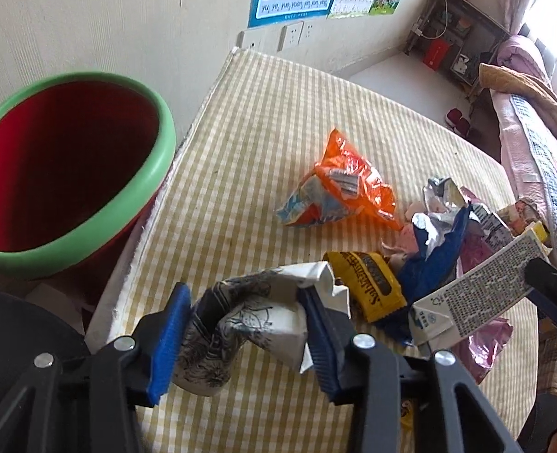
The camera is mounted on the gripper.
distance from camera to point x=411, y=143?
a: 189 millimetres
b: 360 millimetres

b

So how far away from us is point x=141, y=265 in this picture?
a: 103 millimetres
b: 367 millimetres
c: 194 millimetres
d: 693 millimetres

c

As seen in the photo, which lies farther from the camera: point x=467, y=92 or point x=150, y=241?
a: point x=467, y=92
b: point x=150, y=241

a

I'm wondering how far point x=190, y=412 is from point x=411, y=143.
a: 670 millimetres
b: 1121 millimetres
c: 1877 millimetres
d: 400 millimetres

d

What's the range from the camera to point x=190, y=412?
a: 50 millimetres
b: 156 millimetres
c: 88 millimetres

b

